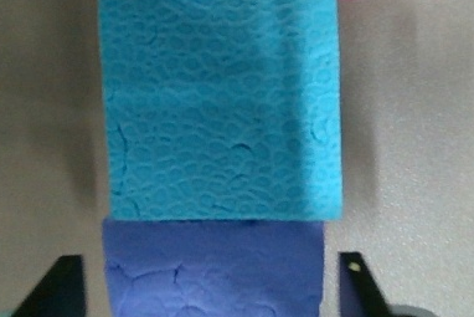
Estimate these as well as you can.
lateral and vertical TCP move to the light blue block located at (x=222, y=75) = 1cm to the right / 7cm up
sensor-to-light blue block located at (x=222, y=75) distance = 12cm
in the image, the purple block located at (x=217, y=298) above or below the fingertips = below
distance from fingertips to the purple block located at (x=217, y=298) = 4cm
